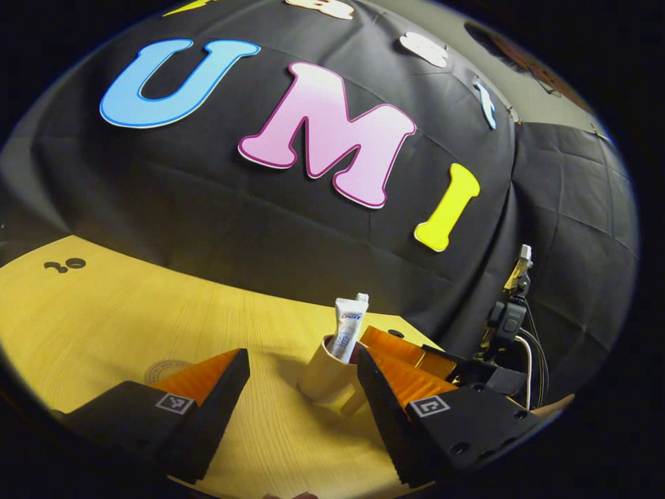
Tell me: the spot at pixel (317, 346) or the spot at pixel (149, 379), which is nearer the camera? The spot at pixel (149, 379) is nearer.
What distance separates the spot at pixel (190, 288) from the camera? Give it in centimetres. Its depth is about 39 centimetres.
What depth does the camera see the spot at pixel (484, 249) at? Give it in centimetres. The camera is 78 centimetres from the spot at pixel (484, 249).
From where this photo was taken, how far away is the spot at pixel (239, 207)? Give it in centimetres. It's 41 centimetres away.
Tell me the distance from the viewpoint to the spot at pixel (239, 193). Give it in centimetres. It's 40 centimetres away.
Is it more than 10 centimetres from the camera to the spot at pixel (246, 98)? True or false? True
